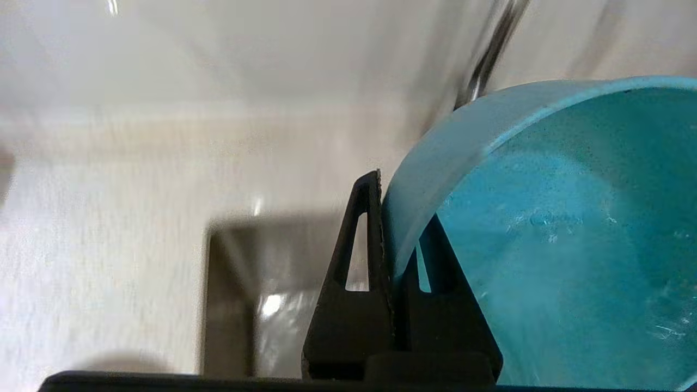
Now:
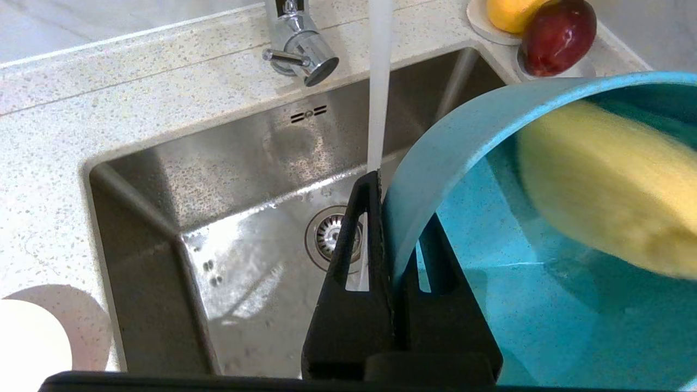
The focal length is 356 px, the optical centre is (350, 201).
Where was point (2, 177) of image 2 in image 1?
[133, 217]
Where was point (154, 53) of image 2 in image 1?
[299, 124]
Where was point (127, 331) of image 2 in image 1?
out of view
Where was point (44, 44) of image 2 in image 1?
[209, 100]
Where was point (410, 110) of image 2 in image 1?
hidden
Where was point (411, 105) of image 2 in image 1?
hidden
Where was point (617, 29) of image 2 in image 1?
out of view
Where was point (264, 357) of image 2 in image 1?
out of view
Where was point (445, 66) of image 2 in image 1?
hidden
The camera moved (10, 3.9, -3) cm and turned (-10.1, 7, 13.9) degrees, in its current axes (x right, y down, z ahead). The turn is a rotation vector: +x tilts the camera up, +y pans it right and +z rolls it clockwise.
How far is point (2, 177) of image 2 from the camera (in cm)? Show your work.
Match in image 1: (133, 217)
Lens distortion: small
Without the rotation = (133, 217) rotated by (10.1, -7, -13.9) degrees = (74, 215)
Parallax in x = 74 - 2 = 72 px
Pixels from centre = 74 - 350 = -276 px
Depth = (focal length · move right - pixels from centre · move ahead) / parallax = (356 · 10 - (-276) · (-3)) / 72 = (3560 - 828) / 72 = 2732 / 72 = 37.9 cm
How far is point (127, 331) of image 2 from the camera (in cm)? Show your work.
Match in image 1: out of view, so can't triangulate
Depth ≈ 32.0 cm
